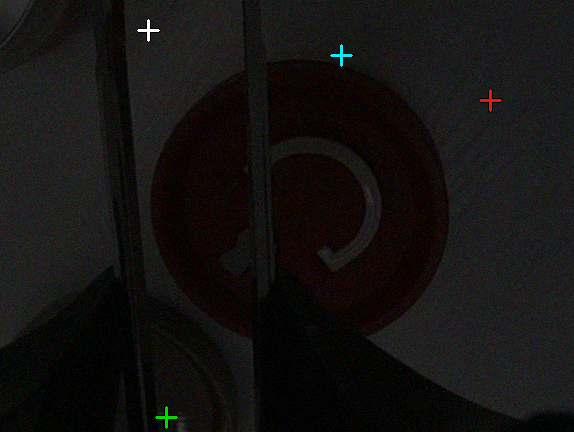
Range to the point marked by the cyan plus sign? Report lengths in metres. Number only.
0.245
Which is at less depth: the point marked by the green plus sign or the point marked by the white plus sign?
point marked by the white plus sign
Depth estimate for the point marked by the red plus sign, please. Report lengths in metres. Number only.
0.246
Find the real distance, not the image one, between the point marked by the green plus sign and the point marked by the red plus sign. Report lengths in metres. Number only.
0.202
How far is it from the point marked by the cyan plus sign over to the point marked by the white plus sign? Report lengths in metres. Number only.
0.076
